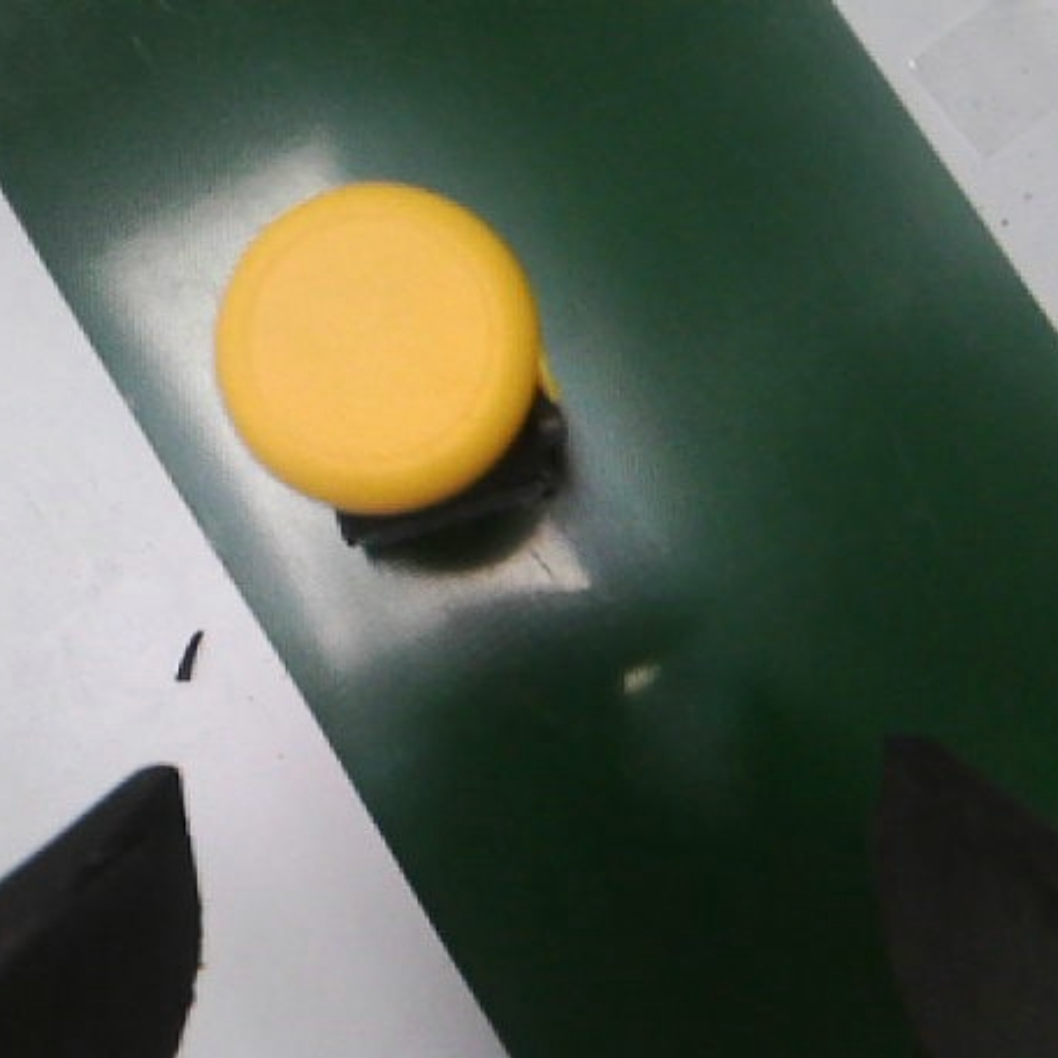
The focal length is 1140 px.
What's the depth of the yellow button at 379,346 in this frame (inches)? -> 5.0 inches
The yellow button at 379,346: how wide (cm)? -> 3.7 centimetres
